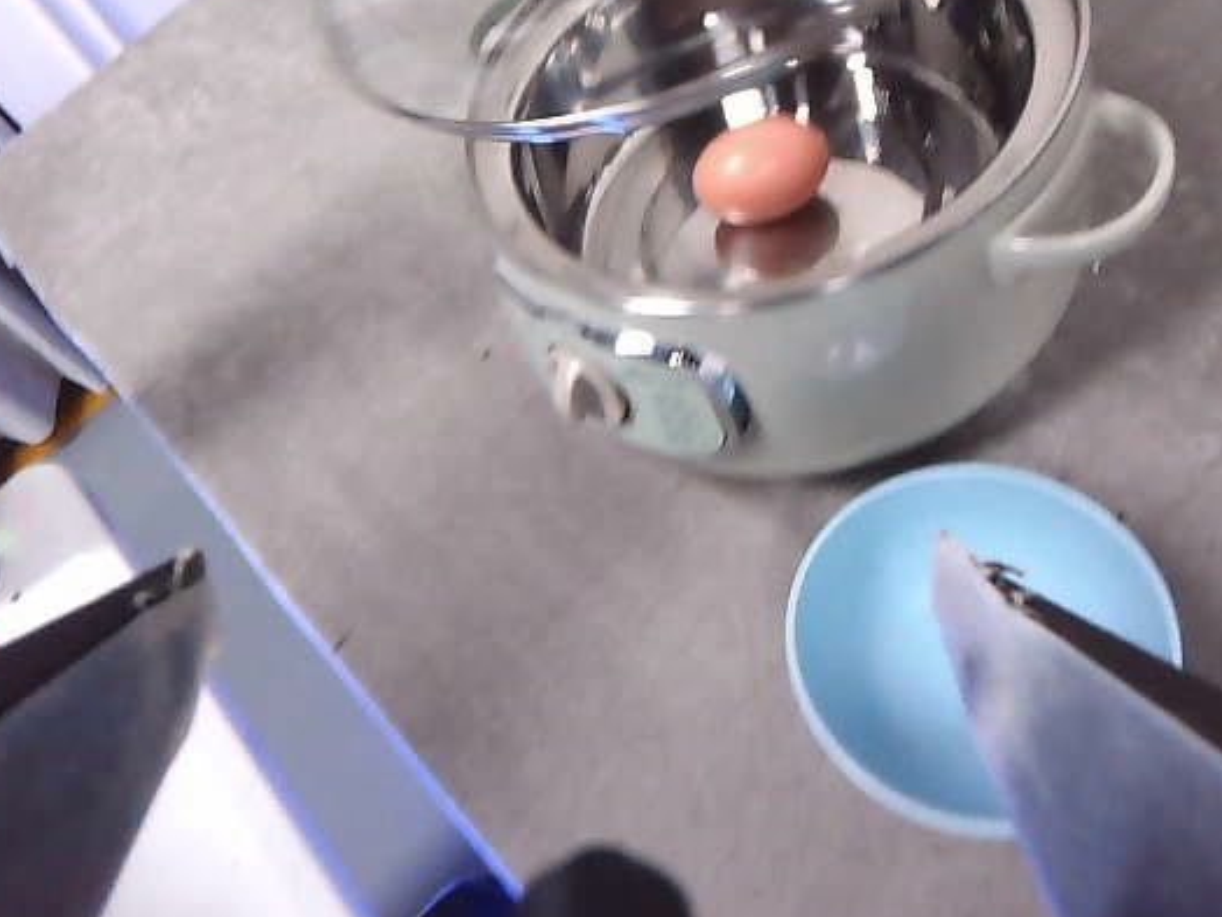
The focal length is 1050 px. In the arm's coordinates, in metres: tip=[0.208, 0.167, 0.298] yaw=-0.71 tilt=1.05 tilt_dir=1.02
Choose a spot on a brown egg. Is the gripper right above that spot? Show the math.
Brown egg: at (759, 169)
Going straight down, the gripper lands: below the picture
Gap right in the picture ≈ 0.026 m
Gap up in the picture ≈ 0.272 m
Picture right, in the arm's axes = (cos(yaw), sin(yaw)) = (cos(-0.71), sin(-0.71)) = (0.758, -0.652)
Picture up, in the arm's axes = (-sin(yaw), cos(yaw)) = (0.652, 0.758)
Move = gap right × picture right + gap up × picture up = 0.026 × (0.758, -0.652) + 0.272 × (0.652, 0.758) = (0.197, 0.189) m
New position = tip + move = (0.208, 0.167) + (0.197, 0.189) = (0.405, 0.356) m
Length of the move = √(0.197² + 0.189²) = 0.273 m
Lined up (within 0.02 m)? 0.273 ≥ 0.02, so no
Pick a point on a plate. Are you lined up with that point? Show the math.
Plate: at (882, 638)
Going straight down, the gripper lands: below the picture
Gap right in the picture ≈ 0.046 m
Gap up in the picture ≈ 0.101 m
Picture right, in the arm's axes = (cos(yaw), sin(yaw)) = (cos(-0.71), sin(-0.71)) = (0.758, -0.652)
Picture up, in the arm's axes = (-sin(yaw), cos(yaw)) = (0.652, 0.758)
Move = gap right × picture right + gap up × picture up = 0.046 × (0.758, -0.652) + 0.101 × (0.652, 0.758) = (0.101, 0.047) m
New position = tip + move = (0.208, 0.167) + (0.101, 0.047) = (0.309, 0.214) m
Length of the move = √(0.101² + 0.047²) = 0.111 m
Lined up (within 0.02 m)? 0.111 ≥ 0.02, so no
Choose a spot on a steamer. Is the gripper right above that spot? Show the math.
Steamer: at (824, 288)
Going straight down, the gripper lands: below the picture
Gap right in the picture ≈ 0.042 m
Gap up in the picture ≈ 0.168 m
Picture right, in the arm's axes = (cos(yaw), sin(yaw)) = (cos(-0.71), sin(-0.71)) = (0.758, -0.652)
Picture up, in the arm's axes = (-sin(yaw), cos(yaw)) = (0.652, 0.758)
Move = gap right × picture right + gap up × picture up = 0.042 × (0.758, -0.652) + 0.168 × (0.652, 0.758) = (0.141, 0.100) m
New position = tip + move = (0.208, 0.167) + (0.141, 0.100) = (0.349, 0.267) m
Length of the move = √(0.141² + 0.100²) = 0.173 m
Lined up (within 0.02 m)? 0.173 ≥ 0.02, so no
